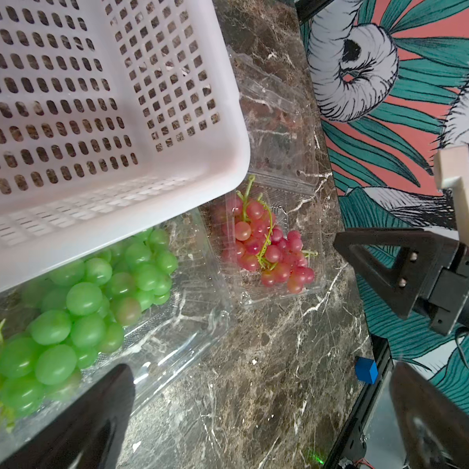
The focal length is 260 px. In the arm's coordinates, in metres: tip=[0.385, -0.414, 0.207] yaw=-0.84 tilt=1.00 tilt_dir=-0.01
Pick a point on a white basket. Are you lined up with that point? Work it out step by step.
White basket: pixel (84, 134)
Going straight down, the gripper lands at: (126, 333)
Gap right in the picture ≈ -0.031 m
Gap up in the picture ≈ 0.147 m
Picture right, in the arm's axes = (cos(yaw), sin(yaw)) = (cos(-0.84), sin(-0.84)) = (0.667, -0.745)
Picture up, in the arm's axes = (-sin(yaw), cos(yaw)) = (0.745, 0.667)
Move = gap right × picture right + gap up × picture up = -0.031 × (0.667, -0.745) + 0.147 × (0.745, 0.667) = (0.089, 0.121) m
New position = tip + move = (0.385, -0.414) + (0.089, 0.121) = (0.474, -0.293) m
Length of the move = √(0.089² + 0.121²) = 0.150 m
Lined up (within 0.02 m)? 0.150 ≥ 0.02, so no
